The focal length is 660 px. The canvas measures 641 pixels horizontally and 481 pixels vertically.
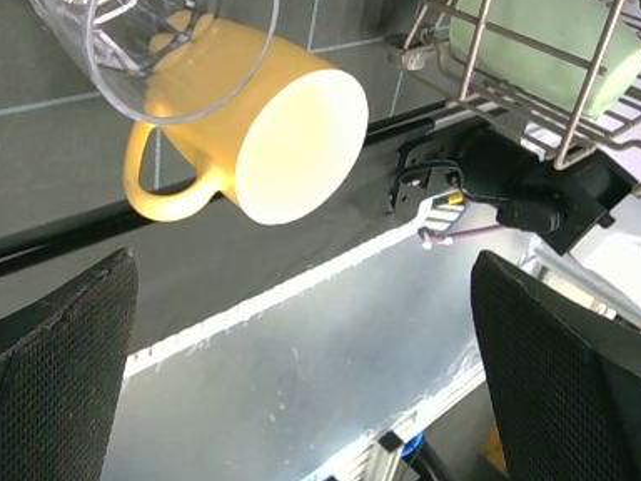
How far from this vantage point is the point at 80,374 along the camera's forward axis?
112 millimetres

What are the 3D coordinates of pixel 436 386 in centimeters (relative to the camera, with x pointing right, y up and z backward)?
(16.8, -20.9, -96.9)

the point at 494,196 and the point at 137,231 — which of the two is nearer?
the point at 137,231

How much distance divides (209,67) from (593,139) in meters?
0.236

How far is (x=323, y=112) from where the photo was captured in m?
0.295

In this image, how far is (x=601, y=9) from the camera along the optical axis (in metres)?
0.379

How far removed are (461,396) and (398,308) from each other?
0.437m

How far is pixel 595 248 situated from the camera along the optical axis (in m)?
0.526

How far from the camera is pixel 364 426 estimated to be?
0.856 meters

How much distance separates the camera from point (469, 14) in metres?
0.397

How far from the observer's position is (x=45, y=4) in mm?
243

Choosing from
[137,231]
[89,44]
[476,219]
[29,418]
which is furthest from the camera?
[476,219]

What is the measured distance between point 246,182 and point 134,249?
0.147 meters

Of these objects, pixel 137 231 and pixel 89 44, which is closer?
pixel 89 44

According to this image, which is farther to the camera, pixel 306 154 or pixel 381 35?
pixel 381 35

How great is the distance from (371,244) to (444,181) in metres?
0.093

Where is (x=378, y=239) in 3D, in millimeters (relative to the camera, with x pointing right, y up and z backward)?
(53, 2, -609)

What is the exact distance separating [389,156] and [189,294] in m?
0.202

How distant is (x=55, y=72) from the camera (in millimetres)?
306

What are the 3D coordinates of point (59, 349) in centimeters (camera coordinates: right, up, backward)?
(-4.0, -1.7, -10.1)

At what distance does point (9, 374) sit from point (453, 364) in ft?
3.053

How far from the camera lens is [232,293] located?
499mm

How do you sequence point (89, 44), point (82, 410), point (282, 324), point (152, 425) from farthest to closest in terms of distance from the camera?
point (282, 324)
point (152, 425)
point (89, 44)
point (82, 410)
